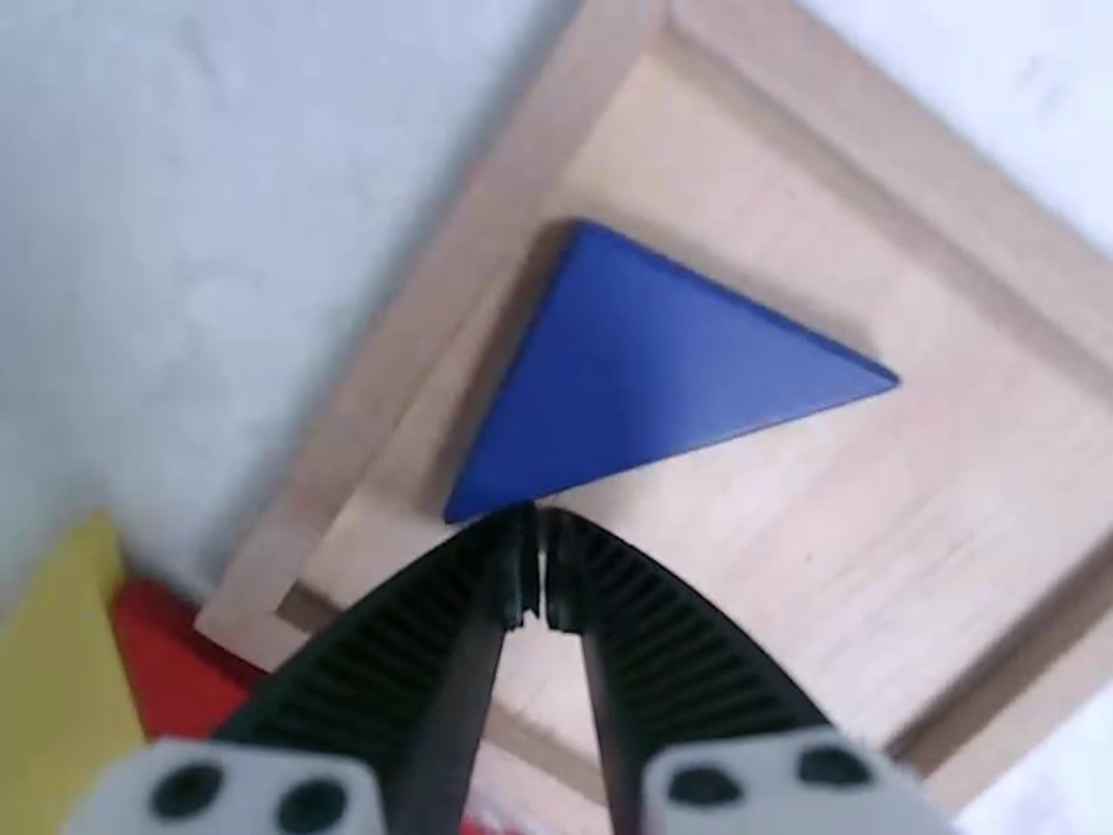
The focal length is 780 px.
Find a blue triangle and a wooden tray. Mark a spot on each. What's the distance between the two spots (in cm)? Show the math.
Blue triangle: pixel (647, 364), depth ≈ 11.3 cm
Wooden tray: pixel (906, 540), depth ≈ 12.6 cm
Gap across the image ≈ 5.1 cm
Depth gap = 12.6 − 11.3 = 1.3 cm
Total distance = √(gap across the image² + depth gap²) = √(5.1² + 1.3²) = 5.3 cm
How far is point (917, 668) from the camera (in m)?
0.135
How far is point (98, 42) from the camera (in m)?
0.101
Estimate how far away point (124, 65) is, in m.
0.102
